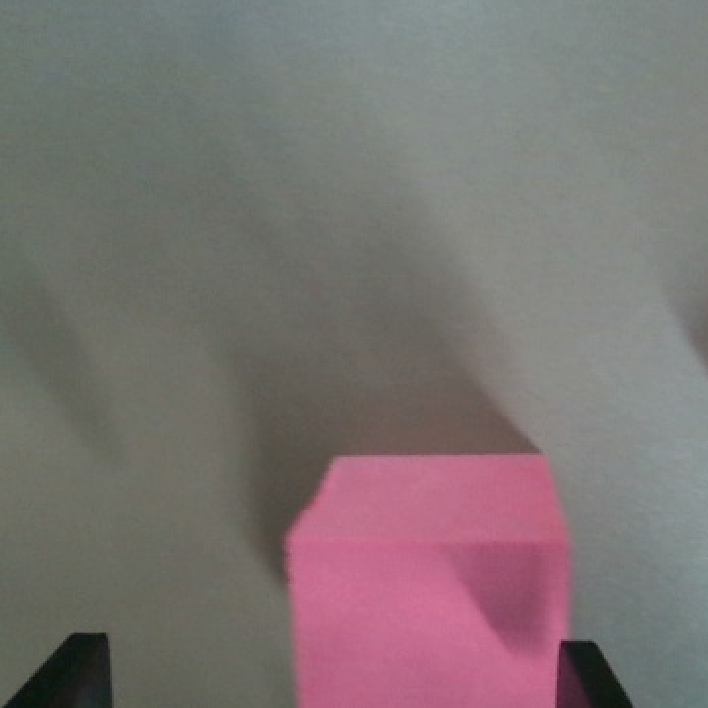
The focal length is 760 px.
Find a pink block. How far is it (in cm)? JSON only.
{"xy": [426, 559], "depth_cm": 16.1}
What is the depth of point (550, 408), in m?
0.210
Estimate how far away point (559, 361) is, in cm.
20.6
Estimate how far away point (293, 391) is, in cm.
21.6
